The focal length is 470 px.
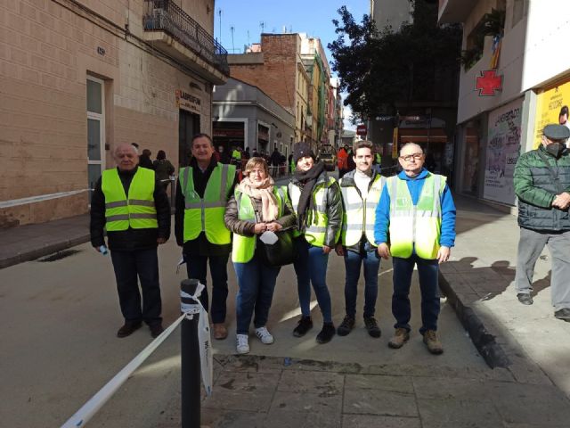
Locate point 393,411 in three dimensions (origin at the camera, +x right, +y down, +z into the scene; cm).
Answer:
(66, 120, 288)

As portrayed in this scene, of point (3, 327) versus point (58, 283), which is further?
point (58, 283)

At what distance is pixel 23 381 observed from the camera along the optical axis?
3.37 metres

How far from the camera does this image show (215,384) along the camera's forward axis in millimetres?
3260

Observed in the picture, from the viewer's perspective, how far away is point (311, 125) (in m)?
56.8

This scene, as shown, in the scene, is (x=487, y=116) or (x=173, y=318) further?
(x=487, y=116)

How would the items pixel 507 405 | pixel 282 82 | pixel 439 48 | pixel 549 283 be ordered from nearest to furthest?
pixel 507 405 → pixel 549 283 → pixel 439 48 → pixel 282 82

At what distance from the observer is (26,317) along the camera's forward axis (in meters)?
4.63

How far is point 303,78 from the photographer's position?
47344 millimetres

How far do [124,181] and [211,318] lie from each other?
1481 millimetres

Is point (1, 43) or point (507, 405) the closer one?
point (507, 405)

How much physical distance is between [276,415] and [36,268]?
516cm

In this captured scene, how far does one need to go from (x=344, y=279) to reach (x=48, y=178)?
286 inches

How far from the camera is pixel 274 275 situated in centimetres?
404

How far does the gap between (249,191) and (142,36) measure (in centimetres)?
1169

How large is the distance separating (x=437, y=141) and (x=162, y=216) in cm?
2240

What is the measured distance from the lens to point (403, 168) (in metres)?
3.86

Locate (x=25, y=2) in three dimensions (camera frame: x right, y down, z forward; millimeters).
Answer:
(-5045, -4111, 9180)

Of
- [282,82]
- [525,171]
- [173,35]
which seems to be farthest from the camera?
[282,82]

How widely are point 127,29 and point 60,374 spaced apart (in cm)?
1155

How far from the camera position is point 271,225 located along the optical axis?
3.76m

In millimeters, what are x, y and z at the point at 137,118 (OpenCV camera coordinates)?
(-4322, -2808, 13852)

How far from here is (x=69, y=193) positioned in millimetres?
9031
